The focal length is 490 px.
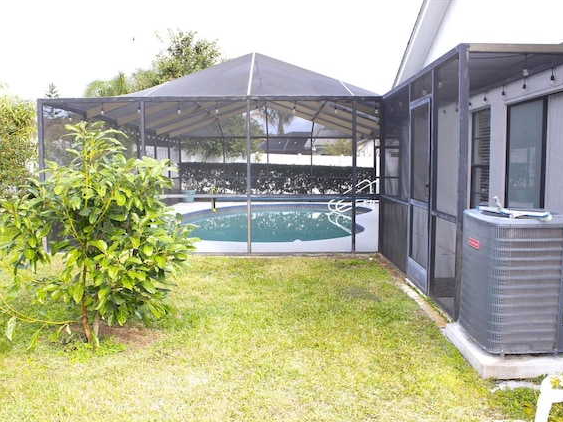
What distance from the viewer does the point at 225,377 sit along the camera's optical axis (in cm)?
329

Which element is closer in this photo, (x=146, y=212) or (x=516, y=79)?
(x=146, y=212)

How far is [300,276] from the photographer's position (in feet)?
20.2

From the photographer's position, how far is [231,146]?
1534 centimetres

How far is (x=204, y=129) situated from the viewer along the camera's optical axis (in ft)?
47.8

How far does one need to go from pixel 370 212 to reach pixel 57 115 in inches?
326

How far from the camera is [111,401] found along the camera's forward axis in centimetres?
297

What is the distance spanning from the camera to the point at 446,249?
15.5 ft

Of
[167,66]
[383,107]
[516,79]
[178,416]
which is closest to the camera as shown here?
[178,416]

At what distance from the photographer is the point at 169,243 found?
377 cm

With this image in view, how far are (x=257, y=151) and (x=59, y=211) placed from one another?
11.3m

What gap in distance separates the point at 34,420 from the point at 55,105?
5766mm

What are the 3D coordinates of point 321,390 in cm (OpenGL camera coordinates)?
(25, -113, -309)

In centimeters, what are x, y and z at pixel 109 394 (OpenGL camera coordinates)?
(-107, -114, -306)

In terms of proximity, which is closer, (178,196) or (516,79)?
(516,79)

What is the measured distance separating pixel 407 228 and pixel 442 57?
223 cm

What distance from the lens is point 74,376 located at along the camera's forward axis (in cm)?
333

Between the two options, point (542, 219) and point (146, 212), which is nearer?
point (542, 219)

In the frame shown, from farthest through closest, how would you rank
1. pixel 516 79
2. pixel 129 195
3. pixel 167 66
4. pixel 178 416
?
pixel 167 66 > pixel 516 79 > pixel 129 195 > pixel 178 416

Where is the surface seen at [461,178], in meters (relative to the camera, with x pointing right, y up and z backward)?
(1.44, 0.26, -3.92)

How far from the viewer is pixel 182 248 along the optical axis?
3772 mm

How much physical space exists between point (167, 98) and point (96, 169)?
152 inches

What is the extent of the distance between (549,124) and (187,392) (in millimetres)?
4450
